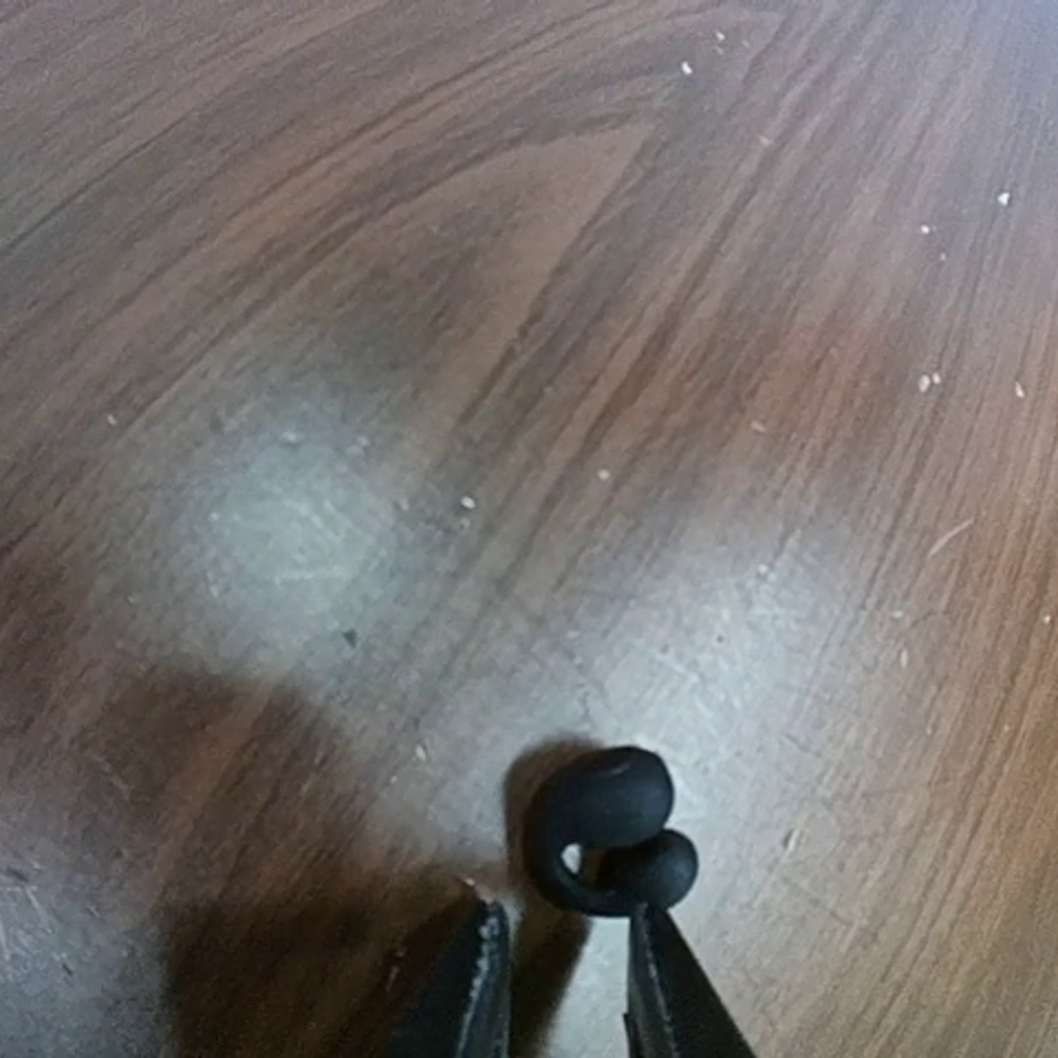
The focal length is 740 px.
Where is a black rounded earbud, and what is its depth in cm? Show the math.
Position in the image: (609, 803)
Endpoints: (522, 852), (664, 822)
Size in pixels = sqrt((664 - 522)^2 + (852 - 822)^2) = 145 px
Physical size ≈ 2.1 cm
Distance = focal length * physical size / size in pixels = 740 * 2.1 / 145 = 10.7 cm
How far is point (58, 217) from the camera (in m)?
0.088
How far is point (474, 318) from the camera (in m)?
0.112
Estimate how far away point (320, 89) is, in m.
0.108
